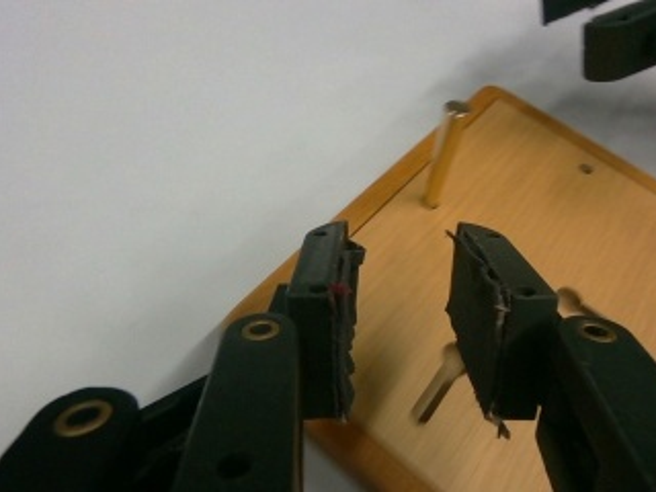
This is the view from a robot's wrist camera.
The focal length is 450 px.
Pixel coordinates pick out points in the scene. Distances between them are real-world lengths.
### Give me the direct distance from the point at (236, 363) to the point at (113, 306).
10.5 centimeters or so.

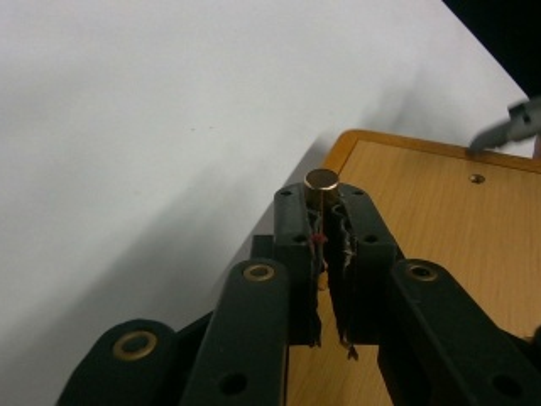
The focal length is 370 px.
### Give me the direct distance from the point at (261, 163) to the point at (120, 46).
7.0 centimeters or so.

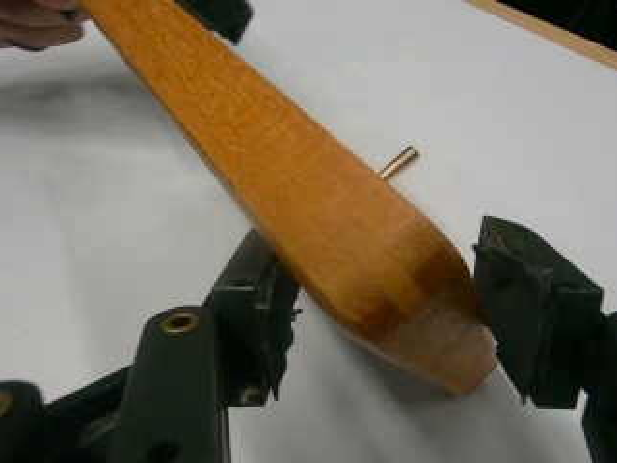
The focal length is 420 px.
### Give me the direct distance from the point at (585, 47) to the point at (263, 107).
45.2 centimeters or so.

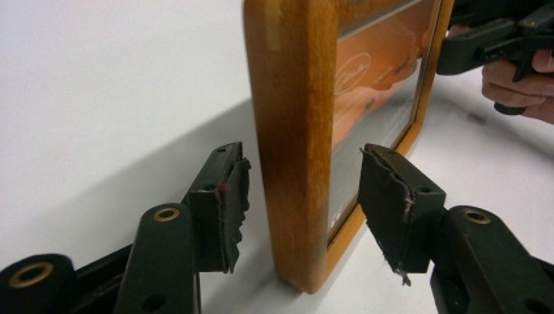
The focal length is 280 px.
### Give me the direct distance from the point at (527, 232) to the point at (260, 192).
19.3 centimeters or so.

